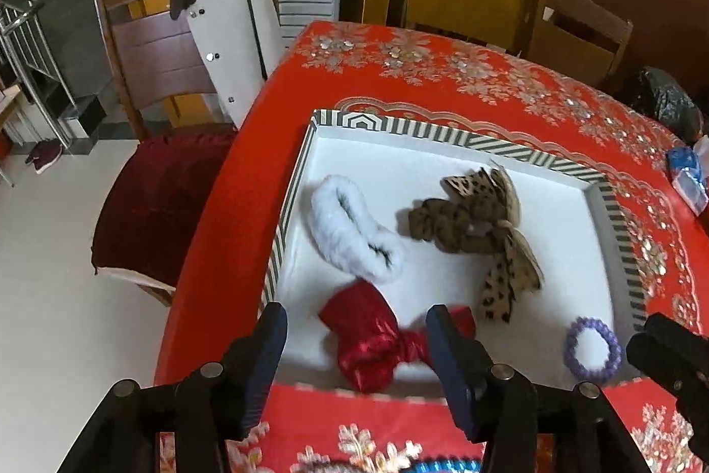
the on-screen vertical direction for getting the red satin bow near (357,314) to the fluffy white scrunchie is up
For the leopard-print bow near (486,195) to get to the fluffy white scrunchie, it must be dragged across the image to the left.
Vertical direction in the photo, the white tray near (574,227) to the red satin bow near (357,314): down.
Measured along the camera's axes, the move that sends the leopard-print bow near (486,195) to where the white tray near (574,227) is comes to 11 cm to the right, 3 cm down and 1 cm forward.
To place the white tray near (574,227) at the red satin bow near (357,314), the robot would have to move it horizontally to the left in the image.
